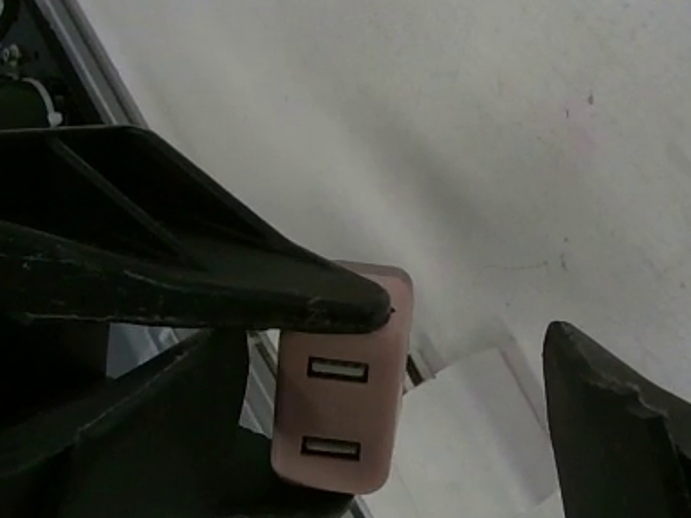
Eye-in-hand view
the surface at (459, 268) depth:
27.6 cm.
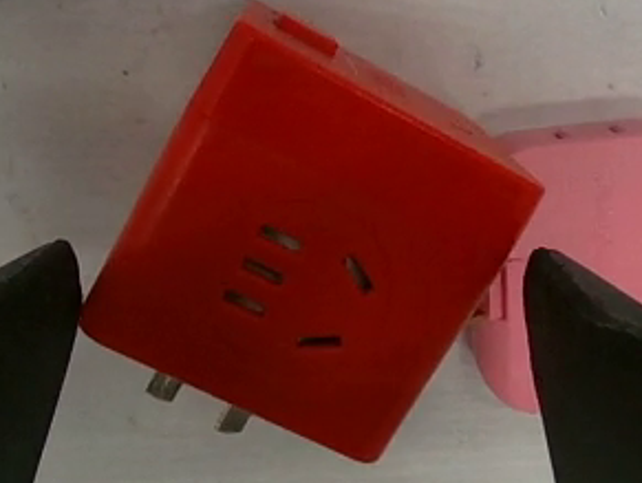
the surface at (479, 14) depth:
18.8 cm.
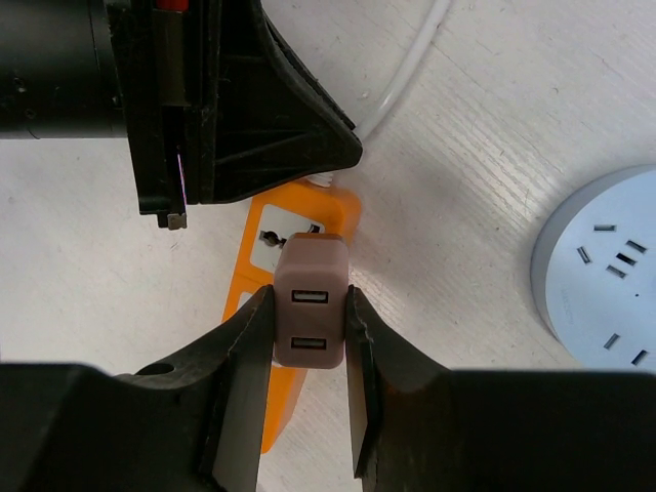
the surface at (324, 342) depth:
14.3 cm.
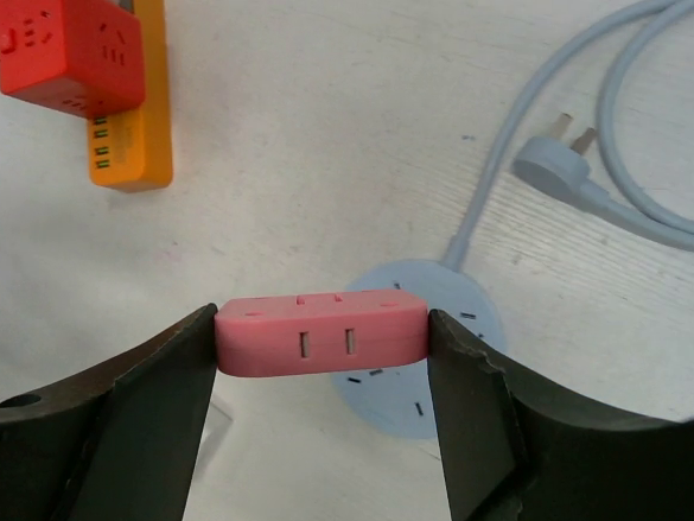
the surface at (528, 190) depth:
26.9 cm.
